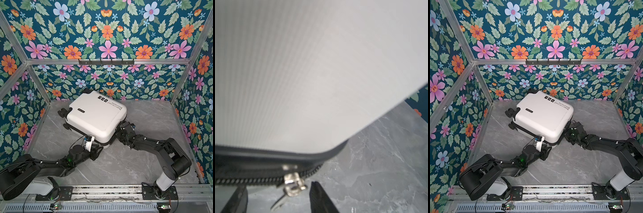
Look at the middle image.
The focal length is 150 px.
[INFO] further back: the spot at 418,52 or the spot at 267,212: The spot at 267,212
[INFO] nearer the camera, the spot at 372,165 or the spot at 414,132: The spot at 372,165
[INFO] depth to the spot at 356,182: 249 millimetres
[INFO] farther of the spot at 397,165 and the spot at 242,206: The spot at 397,165
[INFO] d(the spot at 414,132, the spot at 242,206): 503 millimetres
